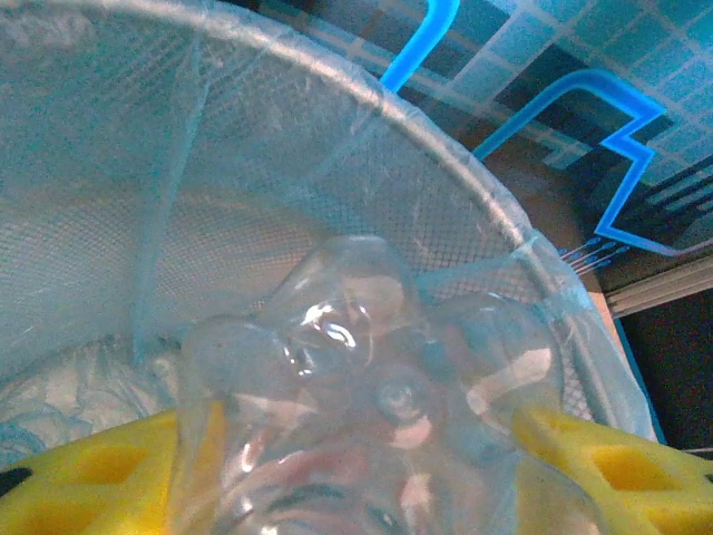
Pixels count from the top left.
- Estimate depth: the surface at <537, 493>. (in centimeters) Roughly is fine. Write numbers in words.
- Seven centimetres
- How far back from the lens is the surface at <325, 101> in centimeters? Roughly is fine. Write numbers in words.
- Sixteen centimetres
- Let me know the depth of the surface at <628, 201>. (in centimeters) Roughly is fine. Write numbers in words.
- Forty-eight centimetres
- what is distance of the surface at <509, 167> to the camera
(in centimeters) Roughly is fine. Write numbers in words.
- Thirty-nine centimetres
- distance from camera to the surface at <266, 70> in centimeters? Roughly is fine. Write numbers in words.
- Fourteen centimetres
- The surface at <338, 119> is how far from the camera in centimeters? Roughly is fine. Write numbers in words.
- Sixteen centimetres
- What's the camera's distance to the surface at <2, 242> in centimeters? Roughly is fine. Write numbers in words.
- Sixteen centimetres
- What is the true 3D distance from the surface at <537, 493> to the surface at <2, 242> in centimeters? Roughly is fine. Write numbers in words.
- Nineteen centimetres
